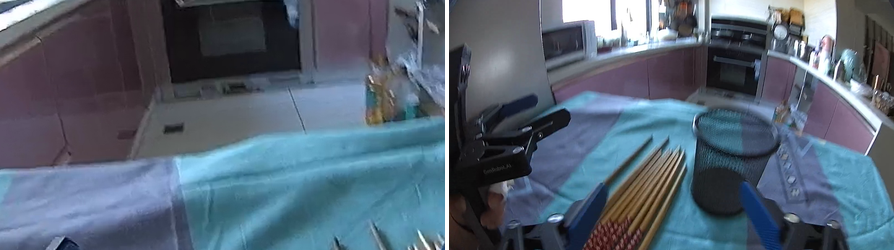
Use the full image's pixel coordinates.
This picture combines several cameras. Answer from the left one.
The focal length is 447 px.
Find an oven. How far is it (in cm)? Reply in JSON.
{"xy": [235, 22], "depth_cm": 241.8}
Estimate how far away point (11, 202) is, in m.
0.346
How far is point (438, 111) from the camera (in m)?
1.729
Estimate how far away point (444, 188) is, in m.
0.323
